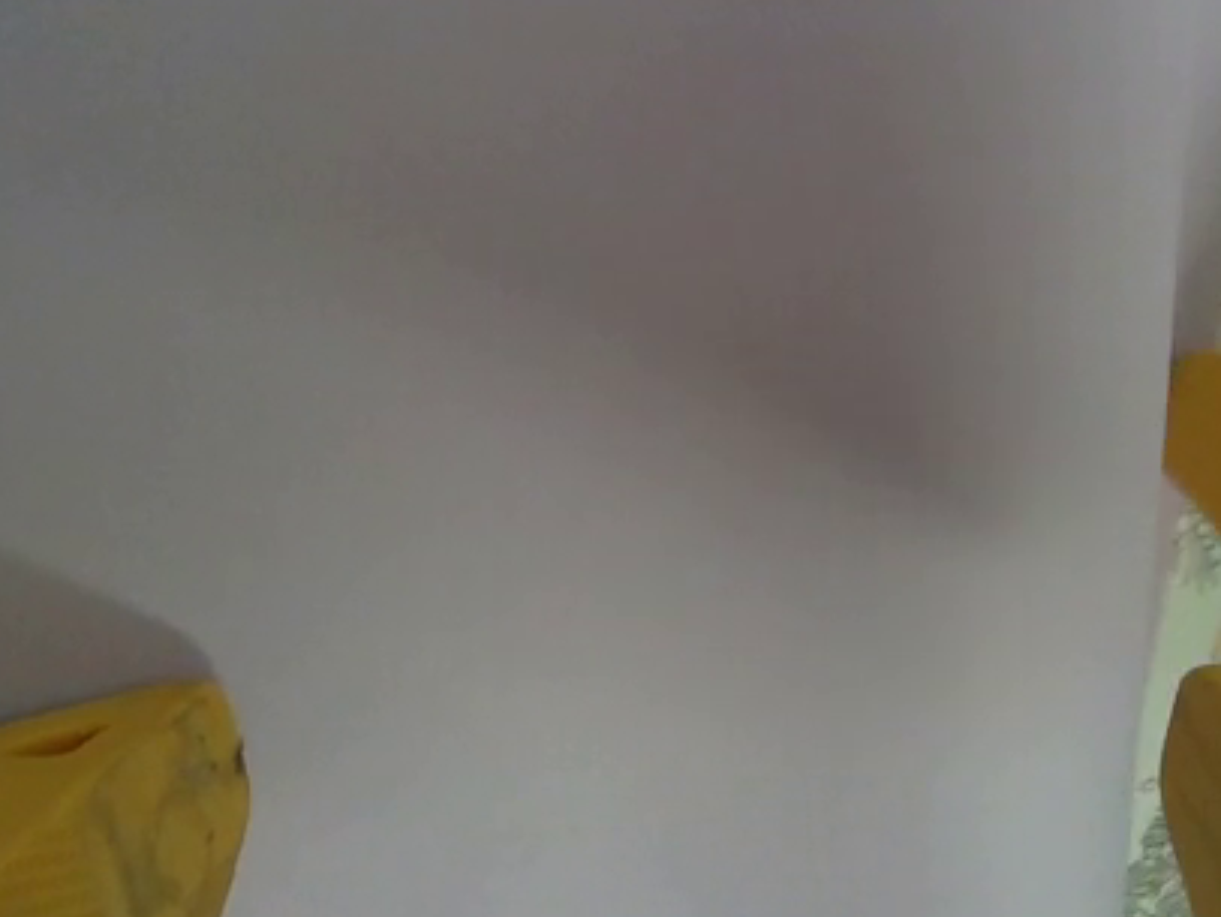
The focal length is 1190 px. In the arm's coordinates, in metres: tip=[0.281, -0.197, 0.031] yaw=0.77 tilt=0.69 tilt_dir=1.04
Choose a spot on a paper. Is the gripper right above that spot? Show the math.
Paper: at (455, 136)
Spot straight below the gripper: (538, 615)
Offset right in the picture: about -0.006 m
Offset up in the picture: about 0.046 m
Picture right, in the arm's axes = (cos(yaw), sin(yaw)) = (cos(0.77), sin(0.77)) = (0.718, 0.696)
Picture up, in the arm's axes = (-sin(yaw), cos(yaw)) = (-0.696, 0.718)
Move = offset right * picture right + offset up * picture up = -0.006 * (0.718, 0.696) + 0.046 * (-0.696, 0.718) = (-0.036, 0.029) m
Goal = tip + move = (0.281, -0.197) + (-0.036, 0.029) = (0.245, -0.168) m
Length of the move = sqrt((-0.036)^2 + 0.029^2) = 0.046 m
Lined up (within 0.02 m)? 0.046 >= 0.02, so no
